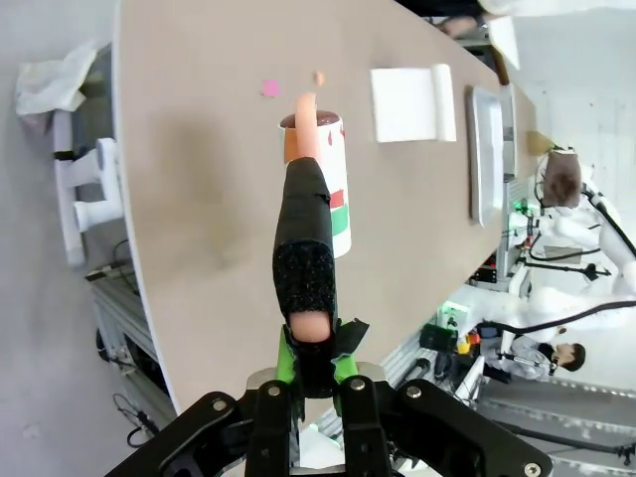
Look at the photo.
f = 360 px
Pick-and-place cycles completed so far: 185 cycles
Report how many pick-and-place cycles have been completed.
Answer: 185 cycles.
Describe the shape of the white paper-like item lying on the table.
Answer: Roughly rectangular, with one rolled edge.
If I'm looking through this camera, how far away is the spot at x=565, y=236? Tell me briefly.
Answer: About 190.7cm from the camera.
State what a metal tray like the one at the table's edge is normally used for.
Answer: Holding or carrying items.
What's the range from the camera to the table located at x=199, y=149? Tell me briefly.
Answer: Its depth is about 27.6cm.
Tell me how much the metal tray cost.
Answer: Can't tell from the photo.
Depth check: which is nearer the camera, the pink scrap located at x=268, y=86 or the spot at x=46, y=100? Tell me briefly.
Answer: Closer: the pink scrap located at x=268, y=86
